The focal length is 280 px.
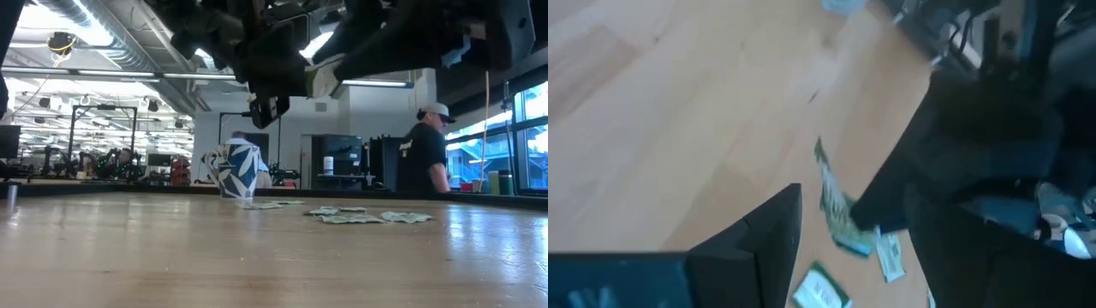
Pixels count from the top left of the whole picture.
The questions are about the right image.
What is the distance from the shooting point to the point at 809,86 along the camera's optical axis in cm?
30.6

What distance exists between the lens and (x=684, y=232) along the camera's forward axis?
188mm

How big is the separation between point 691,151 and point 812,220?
11.8 centimetres

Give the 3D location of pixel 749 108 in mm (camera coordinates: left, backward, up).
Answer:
(64, -251, 40)

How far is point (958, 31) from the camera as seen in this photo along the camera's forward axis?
49.4cm

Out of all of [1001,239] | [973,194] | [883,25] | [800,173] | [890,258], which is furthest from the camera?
[883,25]

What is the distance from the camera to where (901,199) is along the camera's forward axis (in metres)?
0.12

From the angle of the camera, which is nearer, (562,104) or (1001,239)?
(1001,239)

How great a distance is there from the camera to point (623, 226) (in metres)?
0.17

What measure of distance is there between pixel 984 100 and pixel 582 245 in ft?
0.72

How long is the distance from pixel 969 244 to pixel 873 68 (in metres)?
0.36

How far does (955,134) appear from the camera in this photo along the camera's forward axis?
0.399 feet

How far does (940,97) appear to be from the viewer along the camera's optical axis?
0.427 feet

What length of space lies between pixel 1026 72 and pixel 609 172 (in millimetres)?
228

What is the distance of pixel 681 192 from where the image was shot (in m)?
0.20

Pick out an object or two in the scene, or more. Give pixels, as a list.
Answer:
- held packet [835, 210]

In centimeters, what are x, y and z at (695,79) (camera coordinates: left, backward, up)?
(10.4, -22.9, 6.1)

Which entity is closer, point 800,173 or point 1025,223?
point 1025,223
